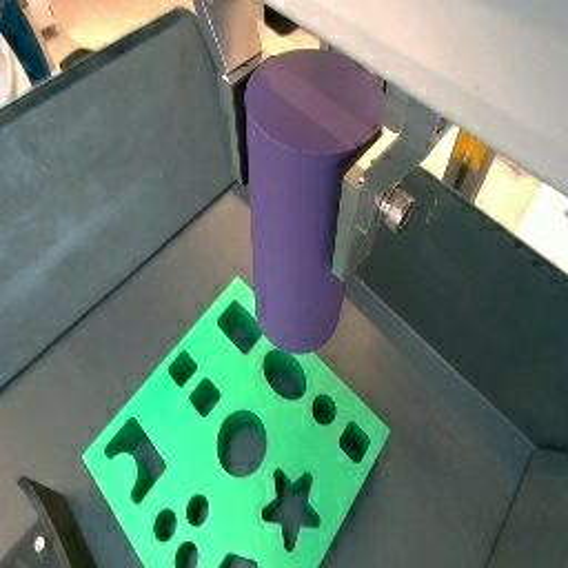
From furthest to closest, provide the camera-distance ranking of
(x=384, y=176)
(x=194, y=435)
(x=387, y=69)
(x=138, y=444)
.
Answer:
(x=138, y=444)
(x=194, y=435)
(x=384, y=176)
(x=387, y=69)

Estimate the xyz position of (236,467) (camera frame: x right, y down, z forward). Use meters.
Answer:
(-0.046, 0.154, 0.387)

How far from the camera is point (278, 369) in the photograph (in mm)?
433

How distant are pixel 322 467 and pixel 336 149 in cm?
29.6

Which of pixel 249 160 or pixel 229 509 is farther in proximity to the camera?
pixel 229 509

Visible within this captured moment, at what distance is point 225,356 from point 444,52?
14.26 inches

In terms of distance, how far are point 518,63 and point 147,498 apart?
37.6 centimetres

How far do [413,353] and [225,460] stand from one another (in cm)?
26.0

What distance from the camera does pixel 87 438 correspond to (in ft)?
1.359

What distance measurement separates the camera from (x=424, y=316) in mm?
448

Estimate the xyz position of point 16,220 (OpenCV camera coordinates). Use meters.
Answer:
(-0.341, -0.062, 0.447)

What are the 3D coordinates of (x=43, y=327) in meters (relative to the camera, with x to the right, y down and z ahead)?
(-0.315, 0.044, 0.462)

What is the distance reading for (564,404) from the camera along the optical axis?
1.174 ft

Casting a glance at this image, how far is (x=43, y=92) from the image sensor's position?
457 millimetres

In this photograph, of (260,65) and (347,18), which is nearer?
(347,18)

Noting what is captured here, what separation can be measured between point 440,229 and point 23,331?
20.86 inches

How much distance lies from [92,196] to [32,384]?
8.07 inches

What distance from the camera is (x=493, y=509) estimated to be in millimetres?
374

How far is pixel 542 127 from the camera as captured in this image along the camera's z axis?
6.2cm

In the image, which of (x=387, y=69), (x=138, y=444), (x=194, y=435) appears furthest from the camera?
(x=138, y=444)

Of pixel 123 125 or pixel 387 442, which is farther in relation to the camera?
pixel 123 125

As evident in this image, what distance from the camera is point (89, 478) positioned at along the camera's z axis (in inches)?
15.53

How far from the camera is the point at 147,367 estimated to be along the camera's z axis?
0.454m
